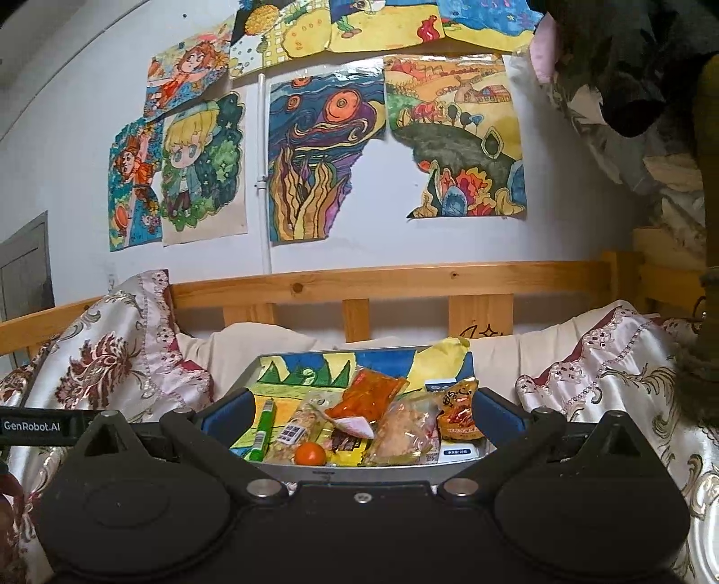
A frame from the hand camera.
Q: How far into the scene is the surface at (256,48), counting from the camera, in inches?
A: 22.6 in
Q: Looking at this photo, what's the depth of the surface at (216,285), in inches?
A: 25.5 in
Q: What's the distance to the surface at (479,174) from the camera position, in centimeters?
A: 58.0 cm
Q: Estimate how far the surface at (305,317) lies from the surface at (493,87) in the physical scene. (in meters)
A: 0.604 m
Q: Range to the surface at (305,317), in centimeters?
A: 64.1 cm
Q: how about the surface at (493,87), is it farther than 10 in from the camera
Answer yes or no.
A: yes
